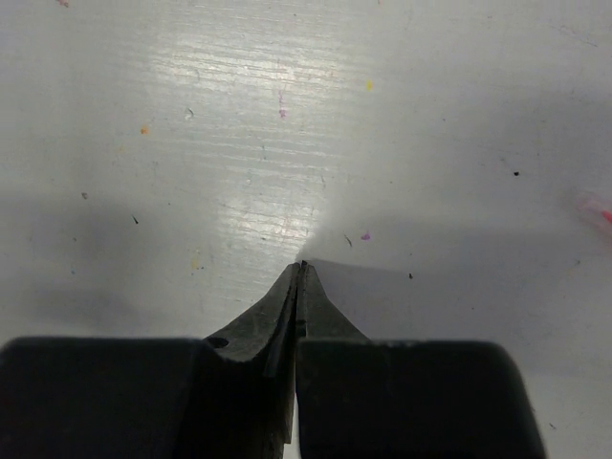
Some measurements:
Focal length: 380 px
Question: Depth reading at pixel (64, 265)? Say it as you would aloud.
Answer: one hundred seventy-seven millimetres

Question: am i right that pixel (56, 280) is further from camera than pixel (535, 54)
Return a boolean.
Answer: true

Question: hey which is further back, pixel (69, 274) or pixel (375, 309)
Answer: pixel (69, 274)

Question: Distance of pixel (340, 172) from the lens? Say it as you would aloud.
Answer: one hundred thirty-seven millimetres

Question: Can you tell if pixel (310, 313) is more than 60 millimetres away from the camera? Return a boolean.
Answer: true

Question: Calculate the distance from pixel (310, 313) to pixel (535, 54). Say it as you would aloud.
Answer: one hundred four millimetres

